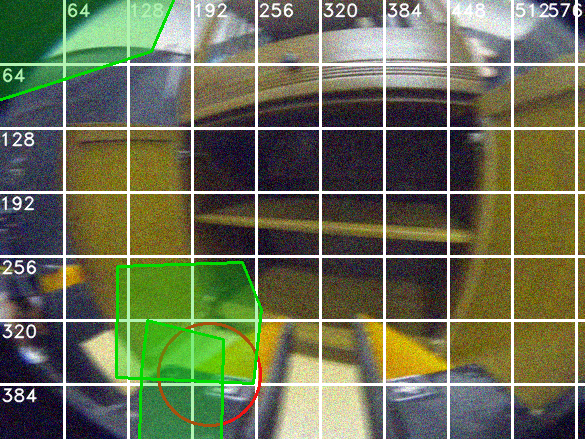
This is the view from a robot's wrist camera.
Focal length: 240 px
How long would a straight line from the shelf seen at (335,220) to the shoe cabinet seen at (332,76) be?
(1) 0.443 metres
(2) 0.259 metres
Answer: (2) 0.259 metres
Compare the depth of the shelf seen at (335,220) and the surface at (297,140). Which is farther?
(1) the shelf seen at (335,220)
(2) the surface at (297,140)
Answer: (2) the surface at (297,140)
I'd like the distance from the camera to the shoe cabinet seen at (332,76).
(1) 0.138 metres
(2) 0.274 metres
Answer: (2) 0.274 metres
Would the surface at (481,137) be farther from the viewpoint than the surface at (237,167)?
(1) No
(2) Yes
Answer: (1) No
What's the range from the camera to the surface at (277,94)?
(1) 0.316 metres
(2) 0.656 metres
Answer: (1) 0.316 metres
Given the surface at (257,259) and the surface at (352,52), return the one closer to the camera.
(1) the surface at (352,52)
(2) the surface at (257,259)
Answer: (1) the surface at (352,52)
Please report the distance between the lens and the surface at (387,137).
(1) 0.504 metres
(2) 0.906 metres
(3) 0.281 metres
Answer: (1) 0.504 metres
